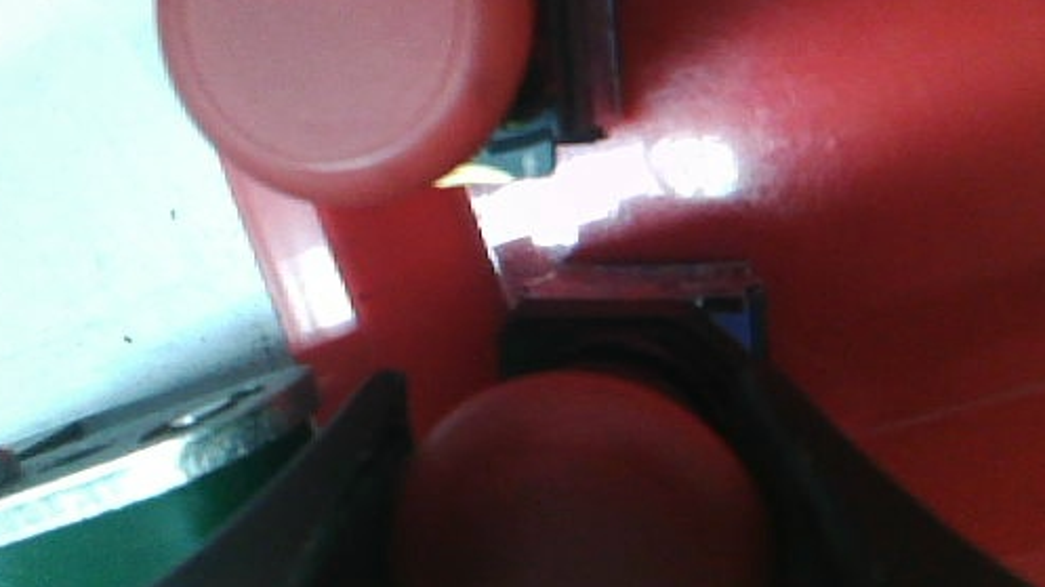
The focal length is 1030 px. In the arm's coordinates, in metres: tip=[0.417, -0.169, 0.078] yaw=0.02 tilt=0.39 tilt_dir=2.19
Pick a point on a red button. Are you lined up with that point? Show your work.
Red button: pixel (587, 550)
Where the gripper would land: (594, 451)
Gap right in the picture: about 0.006 m
Gap up in the picture: about 0.001 m
Picture right, in the arm's axes = (cos(yaw), sin(yaw)) = (cos(0.02), sin(0.02)) = (1.000, 0.020)
Picture up, in the arm's axes = (-sin(yaw), cos(yaw)) = (-0.020, 1.000)
Move = gap right * picture right + gap up * picture up = 0.006 * (1.000, 0.020) + 0.001 * (-0.020, 1.000) = (0.006, 0.001) m
New position = tip + move = (0.417, -0.169) + (0.006, 0.001) = (0.423, -0.168) m
Distance to move = sqrt(0.006^2 + 0.001^2) = 0.006 m
Lined up (within 0.02 m)? 0.006 < 0.02, so yes
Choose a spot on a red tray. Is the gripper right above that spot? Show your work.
Red tray: pixel (911, 1)
Where the gripper would land: (594, 451)
Gap right in the picture: about 0.039 m
Gap up in the picture: about 0.054 m
Picture right, in the arm's axes = (cos(yaw), sin(yaw)) = (cos(0.02), sin(0.02)) = (1.000, 0.020)
Picture up, in the arm's axes = (-sin(yaw), cos(yaw)) = (-0.020, 1.000)
Move = gap right * picture right + gap up * picture up = 0.039 * (1.000, 0.020) + 0.054 * (-0.020, 1.000) = (0.038, 0.055) m
New position = tip + move = (0.417, -0.169) + (0.038, 0.055) = (0.455, -0.114) m
Distance to move = sqrt(0.038^2 + 0.055^2) = 0.067 m
Lined up (within 0.02 m)? 0.067 >= 0.02, so no
